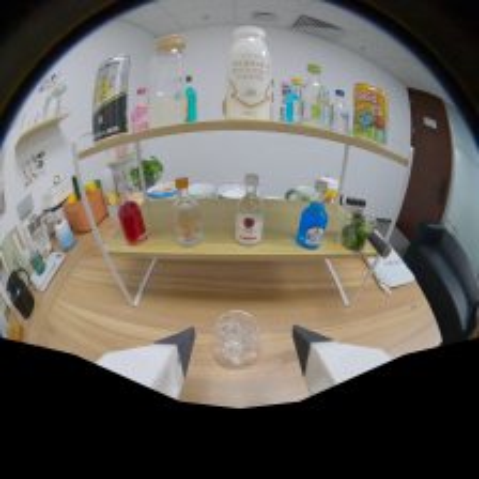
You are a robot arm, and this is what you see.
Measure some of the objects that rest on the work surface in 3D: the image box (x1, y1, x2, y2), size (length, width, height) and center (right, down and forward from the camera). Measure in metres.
- clear glass cup: [212, 310, 261, 368]; [0.075, 0.072, 0.078]; [-0.006, 0.163, 0.264] m

